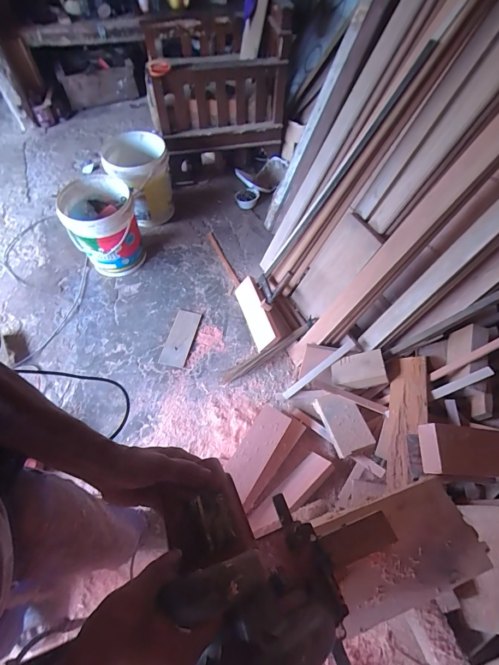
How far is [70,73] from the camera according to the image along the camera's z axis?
2.135 metres

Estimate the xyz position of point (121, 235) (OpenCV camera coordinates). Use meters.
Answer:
(-0.565, -0.430, 1.481)

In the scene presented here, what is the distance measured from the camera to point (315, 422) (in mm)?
1274

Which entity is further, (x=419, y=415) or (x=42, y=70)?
(x=42, y=70)

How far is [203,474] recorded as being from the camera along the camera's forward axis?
1.287ft

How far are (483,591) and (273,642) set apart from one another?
0.881m

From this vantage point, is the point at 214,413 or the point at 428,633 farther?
the point at 214,413

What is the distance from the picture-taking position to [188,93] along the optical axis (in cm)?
162.7

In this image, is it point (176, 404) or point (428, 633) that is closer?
point (428, 633)

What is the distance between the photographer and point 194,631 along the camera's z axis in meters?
0.264

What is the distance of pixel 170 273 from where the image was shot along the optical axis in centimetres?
167.3

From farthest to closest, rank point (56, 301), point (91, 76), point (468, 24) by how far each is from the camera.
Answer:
1. point (91, 76)
2. point (56, 301)
3. point (468, 24)

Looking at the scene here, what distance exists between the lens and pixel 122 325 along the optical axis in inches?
59.80

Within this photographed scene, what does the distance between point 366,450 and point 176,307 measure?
3.294 feet

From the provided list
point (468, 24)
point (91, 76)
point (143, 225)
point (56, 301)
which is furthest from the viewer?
point (91, 76)

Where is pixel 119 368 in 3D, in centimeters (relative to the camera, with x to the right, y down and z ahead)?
(-54.6, 15.2, 140.8)

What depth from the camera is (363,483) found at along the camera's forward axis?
108.6cm

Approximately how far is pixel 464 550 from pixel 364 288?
83.7 centimetres

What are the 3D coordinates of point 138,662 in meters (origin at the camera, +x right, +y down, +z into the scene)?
(-0.081, 0.241, 0.245)

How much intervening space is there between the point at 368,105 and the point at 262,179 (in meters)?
0.943

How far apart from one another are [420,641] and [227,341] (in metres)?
1.110

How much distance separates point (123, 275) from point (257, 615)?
1.557 metres

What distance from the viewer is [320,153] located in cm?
144.0
